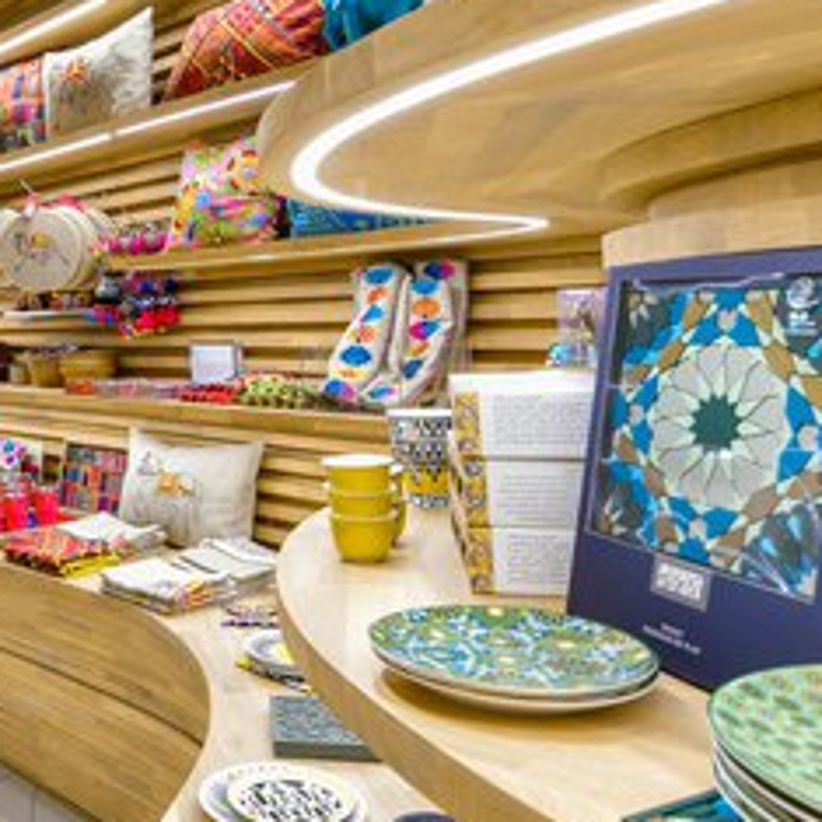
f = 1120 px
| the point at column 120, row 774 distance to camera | 2.61 metres |
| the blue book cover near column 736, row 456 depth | 0.72 metres |
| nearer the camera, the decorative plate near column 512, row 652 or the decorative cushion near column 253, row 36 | The decorative plate |
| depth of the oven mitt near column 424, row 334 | 2.43 metres |
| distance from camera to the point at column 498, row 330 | 2.47 metres |
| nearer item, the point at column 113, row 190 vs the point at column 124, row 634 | The point at column 124, row 634 |
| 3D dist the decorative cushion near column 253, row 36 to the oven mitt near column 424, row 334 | 0.83 metres |
